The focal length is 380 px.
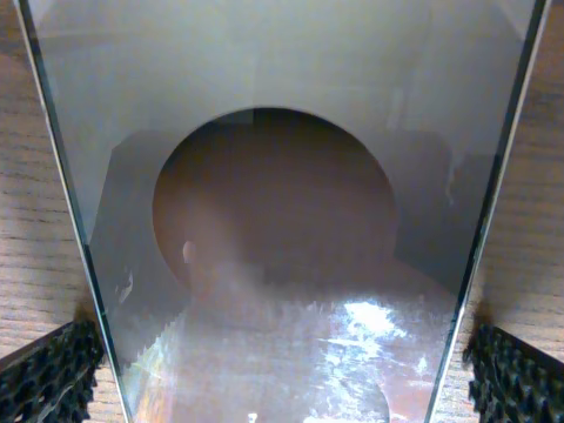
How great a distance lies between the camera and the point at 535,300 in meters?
0.087

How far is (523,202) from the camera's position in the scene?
77 mm

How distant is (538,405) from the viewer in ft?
0.230

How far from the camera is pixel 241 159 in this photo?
72 mm

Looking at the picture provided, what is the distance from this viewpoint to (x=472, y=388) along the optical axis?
0.098 m

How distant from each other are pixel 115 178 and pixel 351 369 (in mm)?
70

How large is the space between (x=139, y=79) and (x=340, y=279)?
0.055m

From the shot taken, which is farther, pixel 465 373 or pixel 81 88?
pixel 465 373

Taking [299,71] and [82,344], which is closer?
[299,71]

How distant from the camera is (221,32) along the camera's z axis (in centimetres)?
6.3

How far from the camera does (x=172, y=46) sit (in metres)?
0.065

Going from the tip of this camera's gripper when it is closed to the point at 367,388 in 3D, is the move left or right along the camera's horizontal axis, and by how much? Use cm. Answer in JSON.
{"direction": "right", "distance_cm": 2.0}

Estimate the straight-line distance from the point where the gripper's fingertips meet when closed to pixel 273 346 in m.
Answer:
0.006

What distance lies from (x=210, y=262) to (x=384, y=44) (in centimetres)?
5.4

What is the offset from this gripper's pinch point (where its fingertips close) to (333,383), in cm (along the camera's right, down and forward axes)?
(1.1, 1.0, 0.0)

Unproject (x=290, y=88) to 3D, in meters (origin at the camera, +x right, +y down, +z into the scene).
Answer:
(0.002, -0.021, 0.067)

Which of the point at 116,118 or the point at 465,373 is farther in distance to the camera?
the point at 465,373

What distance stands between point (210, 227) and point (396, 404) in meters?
0.068

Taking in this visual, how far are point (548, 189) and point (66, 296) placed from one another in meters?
0.109

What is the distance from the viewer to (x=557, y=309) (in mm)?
88

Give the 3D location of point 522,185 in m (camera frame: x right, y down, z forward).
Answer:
(0.048, -0.005, 0.075)

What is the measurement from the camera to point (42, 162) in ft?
0.253

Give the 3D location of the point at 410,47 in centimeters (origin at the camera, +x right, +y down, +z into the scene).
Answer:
(2.2, -2.8, 6.3)
